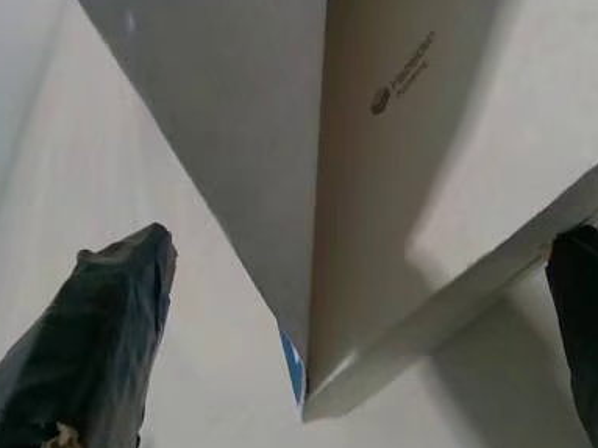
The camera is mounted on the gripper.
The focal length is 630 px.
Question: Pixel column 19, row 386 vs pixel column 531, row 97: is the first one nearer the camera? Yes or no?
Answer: yes

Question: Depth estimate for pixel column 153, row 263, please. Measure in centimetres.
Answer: The camera sees pixel column 153, row 263 at a depth of 9.3 cm.

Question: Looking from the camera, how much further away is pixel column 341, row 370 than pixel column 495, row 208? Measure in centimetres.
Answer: Pixel column 341, row 370 sits deeper in the scene than pixel column 495, row 208, by 2.3 cm.

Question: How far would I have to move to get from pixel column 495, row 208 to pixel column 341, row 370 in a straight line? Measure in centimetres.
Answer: The vector from pixel column 495, row 208 to pixel column 341, row 370 has a length of 4.3 cm.

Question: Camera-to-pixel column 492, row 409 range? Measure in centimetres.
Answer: Pixel column 492, row 409 is at a depth of 11.4 cm.

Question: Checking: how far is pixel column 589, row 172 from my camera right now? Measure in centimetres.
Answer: The range from the camera to pixel column 589, row 172 is 8.6 cm.

